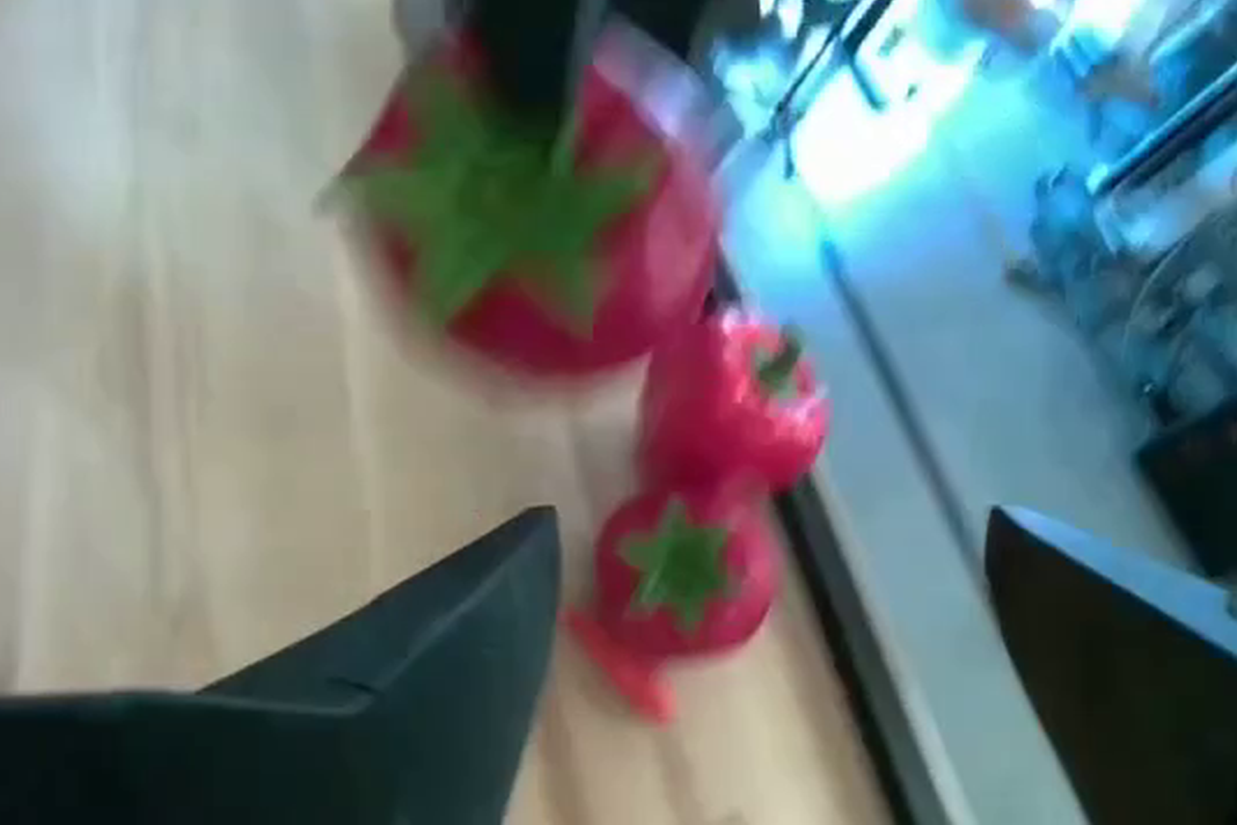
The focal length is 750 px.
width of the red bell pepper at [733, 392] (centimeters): 8.0
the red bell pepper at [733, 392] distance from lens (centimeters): 29.5
